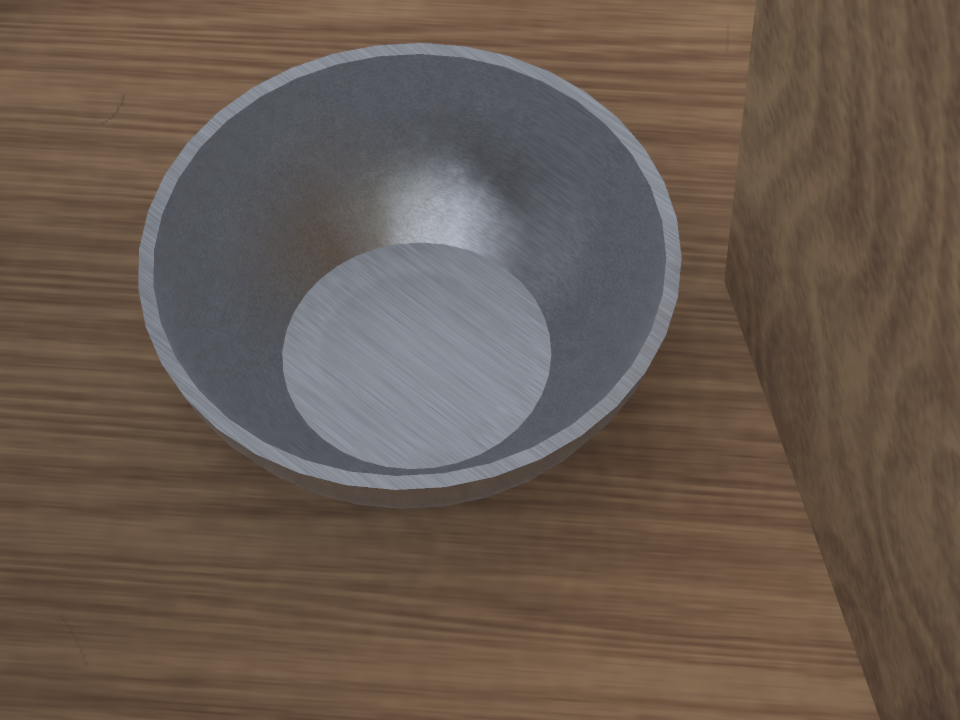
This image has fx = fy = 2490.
3D dist point column 396, row 227 to point column 230, row 317 (millimeters): 45
lens-to-bowl located at column 410, row 273 distance (millimeters): 538
point column 504, row 241 range from camera (millimeters): 538
point column 931, row 593 vs point column 173, row 305 nearer camera: point column 931, row 593
point column 771, row 398 distance from lens (millimeters): 519
